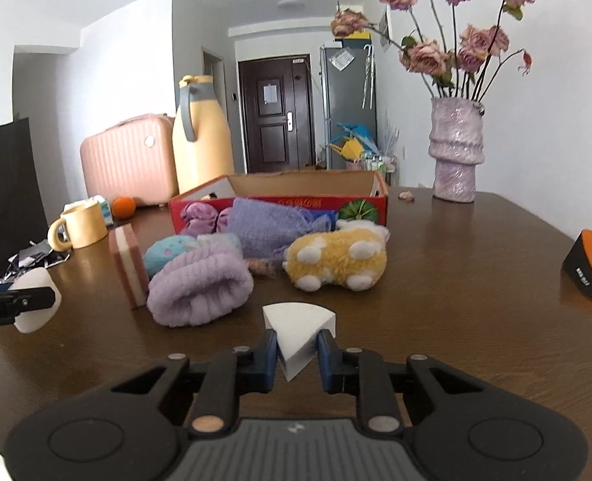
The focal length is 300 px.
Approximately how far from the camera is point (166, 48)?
2291 millimetres

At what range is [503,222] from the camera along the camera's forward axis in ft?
1.54

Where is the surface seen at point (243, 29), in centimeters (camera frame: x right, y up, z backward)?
(-80.4, 329.6, -375.2)

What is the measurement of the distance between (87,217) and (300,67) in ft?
15.12

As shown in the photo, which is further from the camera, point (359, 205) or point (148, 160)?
point (148, 160)

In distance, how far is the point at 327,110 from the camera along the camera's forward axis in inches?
114.89

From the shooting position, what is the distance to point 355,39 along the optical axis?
2629 mm

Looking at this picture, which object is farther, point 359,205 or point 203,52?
point 203,52

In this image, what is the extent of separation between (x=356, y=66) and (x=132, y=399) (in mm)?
3256

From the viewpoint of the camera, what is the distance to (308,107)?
14.477 feet

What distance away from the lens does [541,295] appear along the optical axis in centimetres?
24.8

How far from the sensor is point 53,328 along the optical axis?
9.73 inches

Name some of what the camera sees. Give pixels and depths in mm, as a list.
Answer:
- white wedge-shaped sponge [299, 330]: 136 mm
- open red cardboard box [281, 201]: 390 mm
- purple cloth [273, 225]: 340 mm
- purple vase [455, 149]: 554 mm
- purple fluffy roll [200, 289]: 250 mm
- yellow plush toy [337, 257]: 278 mm

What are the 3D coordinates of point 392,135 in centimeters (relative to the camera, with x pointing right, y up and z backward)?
(75.7, 84.6, -218.7)

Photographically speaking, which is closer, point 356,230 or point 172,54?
point 356,230

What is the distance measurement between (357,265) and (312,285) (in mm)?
47

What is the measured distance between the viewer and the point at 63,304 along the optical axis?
0.29 m

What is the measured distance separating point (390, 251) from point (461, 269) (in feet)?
0.32
